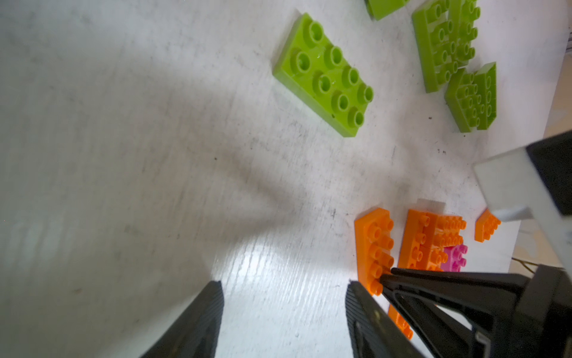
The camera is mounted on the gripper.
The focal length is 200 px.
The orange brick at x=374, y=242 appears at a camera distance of 16 centimetres.
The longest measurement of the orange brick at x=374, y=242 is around 7 centimetres.
